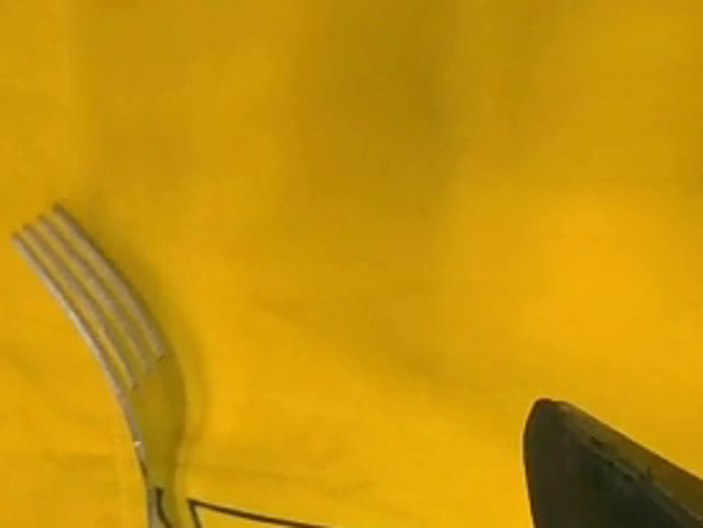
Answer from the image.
<question>Tell me the distance from the viewpoint to pixel (293, 3). (Unit: meters) Leave out the unit.</question>
<answer>0.197</answer>
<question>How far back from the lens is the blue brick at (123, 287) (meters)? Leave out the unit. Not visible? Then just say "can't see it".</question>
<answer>can't see it</answer>
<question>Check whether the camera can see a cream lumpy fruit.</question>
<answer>No</answer>
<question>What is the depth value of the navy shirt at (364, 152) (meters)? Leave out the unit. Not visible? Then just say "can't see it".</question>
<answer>can't see it</answer>
<question>What's the range from the camera to the yellow cloth at (480, 72) (meters)? Leave out the unit. Not visible? Then just say "can't see it".</question>
<answer>0.198</answer>
<question>Please tell me the depth of pixel (425, 430) as seen from the camera. (Unit: meters) Leave out the unit.</question>
<answer>0.228</answer>
